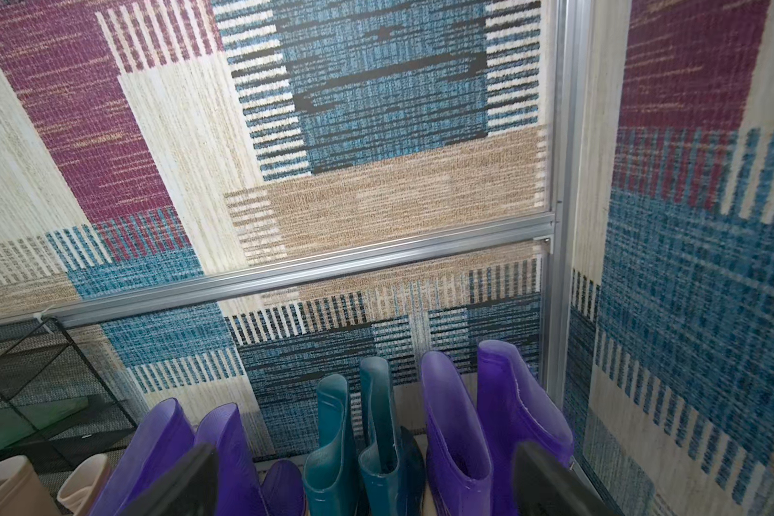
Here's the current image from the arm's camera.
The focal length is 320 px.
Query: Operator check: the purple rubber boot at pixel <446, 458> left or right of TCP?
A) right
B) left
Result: A)
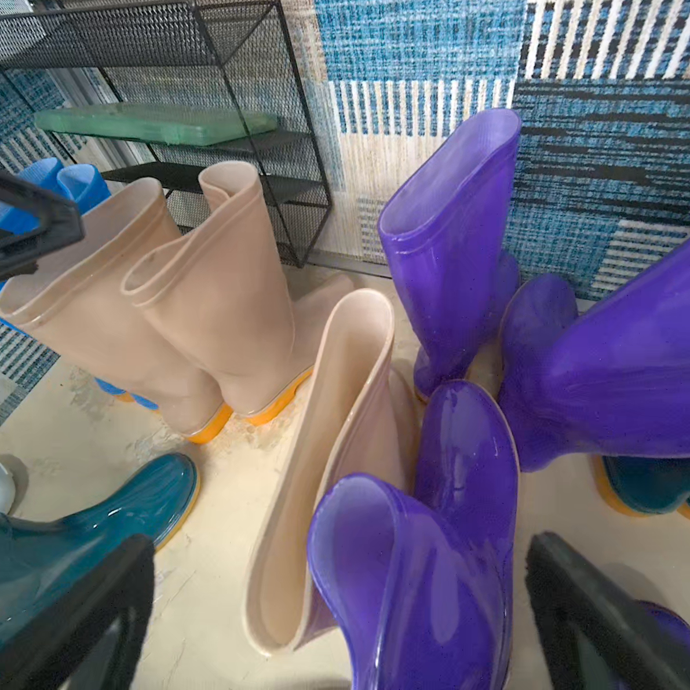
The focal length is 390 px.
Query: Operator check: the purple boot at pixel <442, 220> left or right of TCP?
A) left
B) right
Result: B)
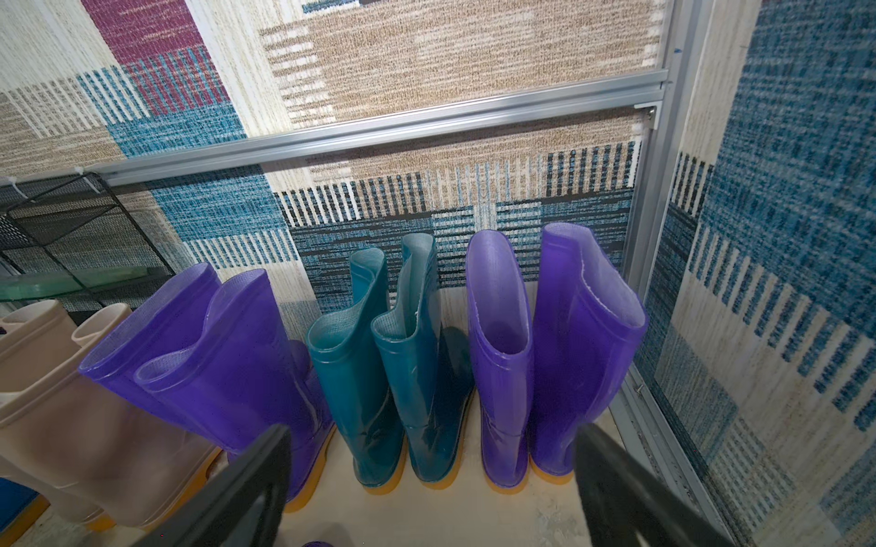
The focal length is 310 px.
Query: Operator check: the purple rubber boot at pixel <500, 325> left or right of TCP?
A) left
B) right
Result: B)
